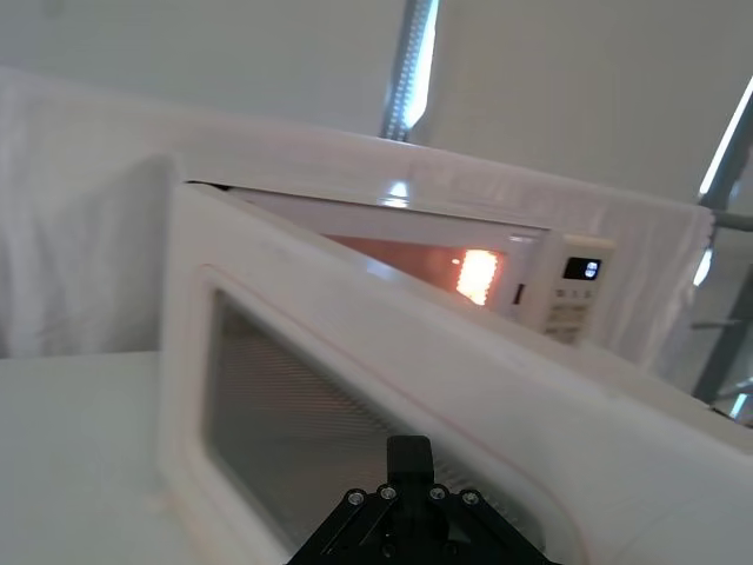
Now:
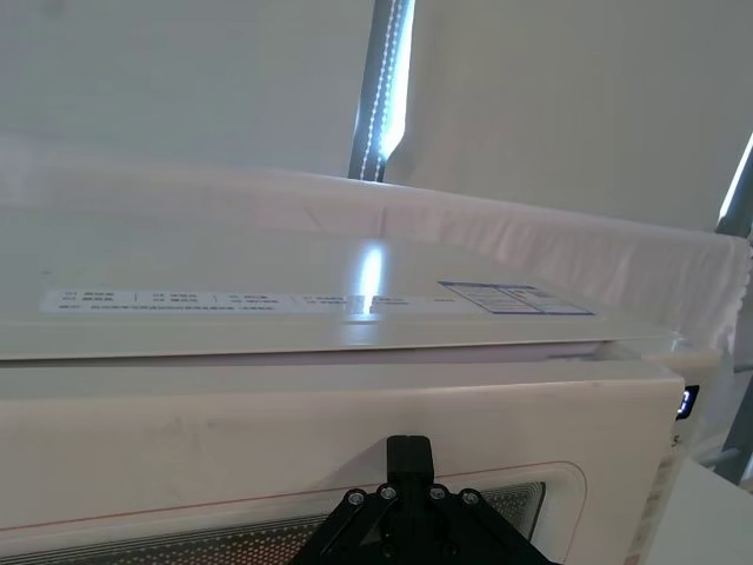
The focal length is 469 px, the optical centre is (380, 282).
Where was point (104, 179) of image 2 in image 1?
[226, 131]
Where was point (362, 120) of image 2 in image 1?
[391, 97]
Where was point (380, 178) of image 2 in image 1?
[405, 140]
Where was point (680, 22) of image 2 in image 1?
[660, 19]
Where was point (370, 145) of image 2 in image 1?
[396, 115]
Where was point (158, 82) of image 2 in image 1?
[245, 63]
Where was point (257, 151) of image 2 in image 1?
[312, 117]
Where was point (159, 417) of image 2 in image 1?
[339, 216]
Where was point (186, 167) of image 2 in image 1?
[278, 125]
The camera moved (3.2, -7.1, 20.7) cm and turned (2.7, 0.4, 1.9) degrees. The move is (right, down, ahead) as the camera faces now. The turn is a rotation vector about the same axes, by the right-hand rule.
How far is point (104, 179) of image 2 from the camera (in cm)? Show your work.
In image 1: (226, 131)
Lens distortion: small
Corrected for the turn = (226, 131) rotated by (-2.7, -0.4, -1.9) degrees = (220, 160)
Parallax in x = 220 − 104 = 116 px
Pixels from centre = 220 − 380 = -160 px
Depth = (focal length × move right − pixels from centre × move ahead) / parallax = (469 × 3.2 − (-160) × 20.7) / 116 = (1500.8 − (-3312)) / 116 = 4812.8 / 116 = 41.5 cm
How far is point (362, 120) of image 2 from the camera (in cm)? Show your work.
In image 1: (391, 97)
Lens distortion: small
Corrected for the turn = (391, 97) rotated by (-2.7, -0.4, -1.9) degrees = (382, 122)
Parallax in x = 382 − 362 = 20 px
Pixels from centre = 382 − 380 = 2 px
Depth = (focal length × move right − pixels from centre × move ahead) / parallax = (469 × 3.2 − 2 × 20.7) / 20 = (1500.8 − 41.4) / 20 = 1459.4 / 20 = 73.0 cm
